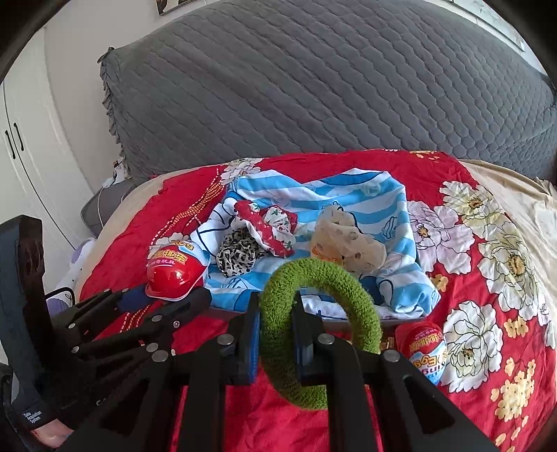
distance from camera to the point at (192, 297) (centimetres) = 13.9
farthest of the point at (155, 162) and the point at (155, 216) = point at (155, 162)
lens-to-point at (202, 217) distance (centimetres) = 39.1
